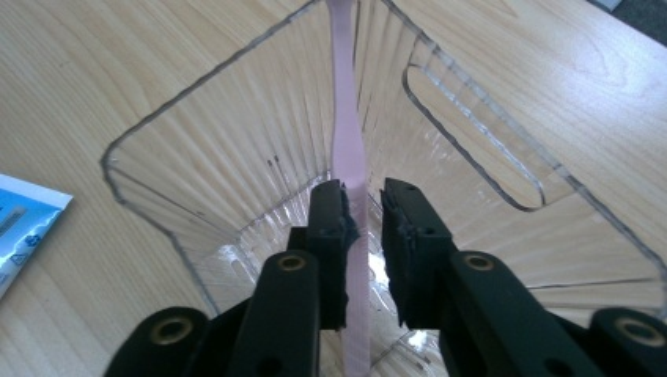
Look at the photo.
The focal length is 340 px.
So how far away from us is pixel 62,129 in this picture (cm)? Round it.
About 21 centimeters
So how far away from us is pixel 461,73 in this picture (cm)? Round it.
About 22 centimeters
So how far away from us is pixel 584,142 in this picture (cm)? Round it.
About 21 centimeters
So how far away from us is pixel 604,170 in this picture (cm)? Round it.
About 20 centimeters
So how far away from us is pixel 499,16 in this picture (cm)? Round it.
About 24 centimeters
So how far away from us is pixel 156,272 in this picture (cm)? Round it.
About 18 centimeters
